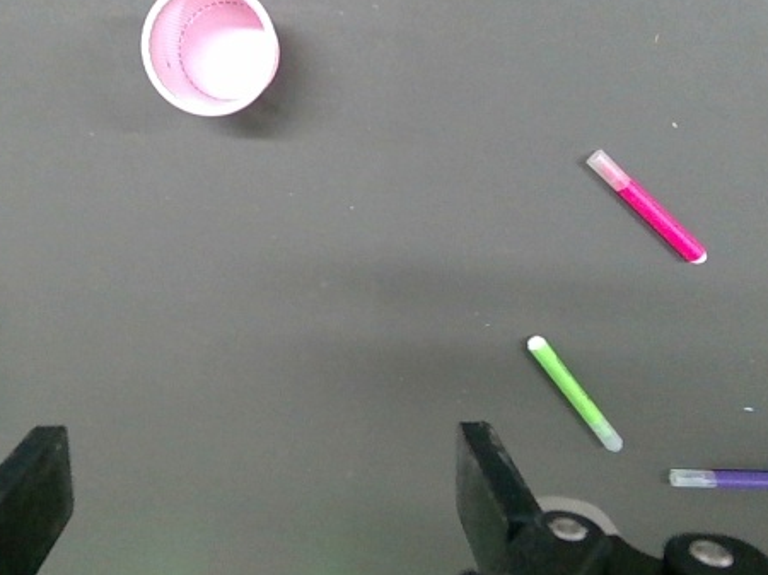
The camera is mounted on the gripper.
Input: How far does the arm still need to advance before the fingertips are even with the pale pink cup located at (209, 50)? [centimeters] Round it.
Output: 38
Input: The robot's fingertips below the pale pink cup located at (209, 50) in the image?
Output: yes
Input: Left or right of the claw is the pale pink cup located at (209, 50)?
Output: left
